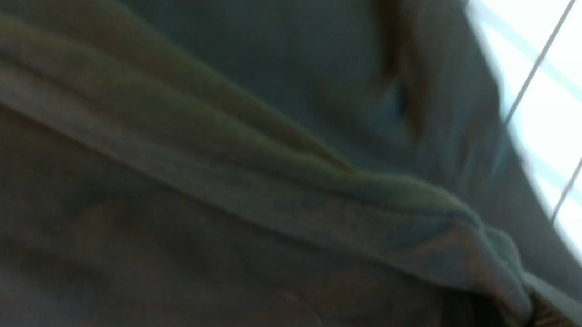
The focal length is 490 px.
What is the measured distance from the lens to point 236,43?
209 mm

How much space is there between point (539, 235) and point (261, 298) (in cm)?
14.1

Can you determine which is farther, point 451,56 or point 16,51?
point 451,56

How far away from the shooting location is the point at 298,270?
7.67 inches

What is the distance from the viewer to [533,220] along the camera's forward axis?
0.237 metres

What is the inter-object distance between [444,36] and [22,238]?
194 millimetres

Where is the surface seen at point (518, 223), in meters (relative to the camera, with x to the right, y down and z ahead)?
(0.110, 0.029, 0.235)

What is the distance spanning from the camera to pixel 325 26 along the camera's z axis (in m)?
0.216

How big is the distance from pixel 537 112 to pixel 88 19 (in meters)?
0.203

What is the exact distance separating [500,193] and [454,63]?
0.066m

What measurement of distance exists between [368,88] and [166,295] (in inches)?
4.80

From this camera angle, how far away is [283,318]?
0.196 m

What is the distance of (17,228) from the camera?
0.187 m

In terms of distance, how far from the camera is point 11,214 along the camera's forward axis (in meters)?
0.186

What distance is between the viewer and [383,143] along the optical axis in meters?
0.221

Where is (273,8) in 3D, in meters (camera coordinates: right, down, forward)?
(-0.007, -0.065, 0.211)

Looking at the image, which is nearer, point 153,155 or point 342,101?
point 153,155

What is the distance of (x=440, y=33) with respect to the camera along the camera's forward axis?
22.5 centimetres

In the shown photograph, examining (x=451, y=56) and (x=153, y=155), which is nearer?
(x=153, y=155)

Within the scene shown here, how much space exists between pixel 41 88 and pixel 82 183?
3.8 cm

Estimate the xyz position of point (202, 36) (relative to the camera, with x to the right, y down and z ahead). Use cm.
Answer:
(-3.6, -5.2, 20.5)
